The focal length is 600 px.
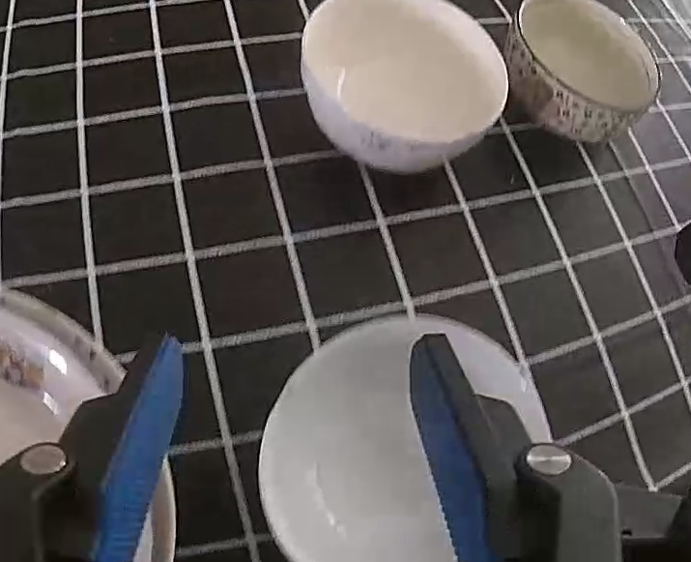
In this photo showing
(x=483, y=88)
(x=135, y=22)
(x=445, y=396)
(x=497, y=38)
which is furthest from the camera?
(x=497, y=38)

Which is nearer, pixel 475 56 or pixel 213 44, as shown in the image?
pixel 475 56

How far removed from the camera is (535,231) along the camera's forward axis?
0.336 m

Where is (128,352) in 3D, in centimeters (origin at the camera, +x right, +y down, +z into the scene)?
(-10.2, 3.6, 26.8)

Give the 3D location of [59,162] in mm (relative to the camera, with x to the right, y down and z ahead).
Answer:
(-159, -62, 297)

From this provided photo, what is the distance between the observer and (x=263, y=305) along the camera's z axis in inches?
11.42

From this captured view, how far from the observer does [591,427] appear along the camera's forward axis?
0.964ft

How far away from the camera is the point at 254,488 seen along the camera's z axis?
256 millimetres

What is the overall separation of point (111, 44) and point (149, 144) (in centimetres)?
8.6

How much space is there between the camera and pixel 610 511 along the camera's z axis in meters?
0.074

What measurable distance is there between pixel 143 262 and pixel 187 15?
180mm

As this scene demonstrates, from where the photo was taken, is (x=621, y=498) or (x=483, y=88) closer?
(x=621, y=498)

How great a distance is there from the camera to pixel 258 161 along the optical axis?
0.321 meters

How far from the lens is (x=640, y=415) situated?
0.301 metres

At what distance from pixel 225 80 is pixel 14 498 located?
31.0 centimetres

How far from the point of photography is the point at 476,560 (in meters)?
0.080

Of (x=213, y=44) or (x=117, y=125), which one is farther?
(x=213, y=44)

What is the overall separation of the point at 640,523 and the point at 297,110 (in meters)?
0.306

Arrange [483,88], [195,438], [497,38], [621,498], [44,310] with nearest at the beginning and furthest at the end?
[621,498], [44,310], [195,438], [483,88], [497,38]

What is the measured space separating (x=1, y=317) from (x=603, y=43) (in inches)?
15.53

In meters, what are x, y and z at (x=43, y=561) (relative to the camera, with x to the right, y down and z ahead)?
(-0.036, 0.037, 0.062)

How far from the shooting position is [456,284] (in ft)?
1.027

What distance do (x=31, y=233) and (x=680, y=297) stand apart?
0.384 m
